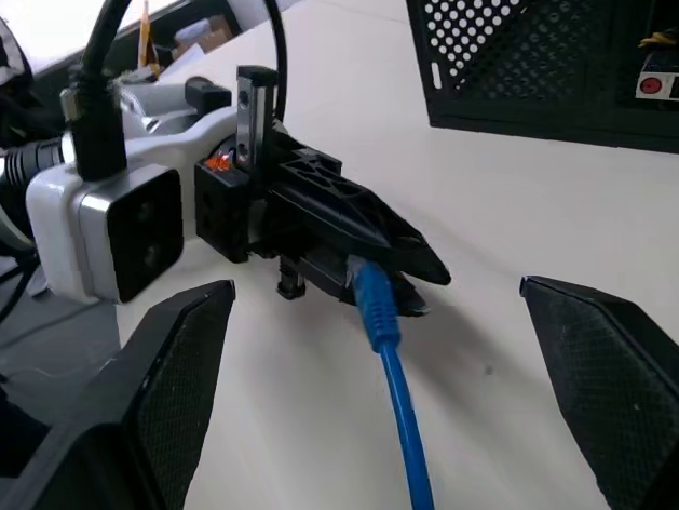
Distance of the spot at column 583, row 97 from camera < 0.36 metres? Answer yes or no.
yes
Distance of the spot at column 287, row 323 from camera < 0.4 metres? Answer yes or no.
yes
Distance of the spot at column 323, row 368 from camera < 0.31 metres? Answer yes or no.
yes
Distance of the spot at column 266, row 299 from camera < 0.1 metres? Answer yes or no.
no
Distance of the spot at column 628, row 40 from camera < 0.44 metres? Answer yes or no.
yes
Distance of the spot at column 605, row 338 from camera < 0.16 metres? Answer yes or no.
yes
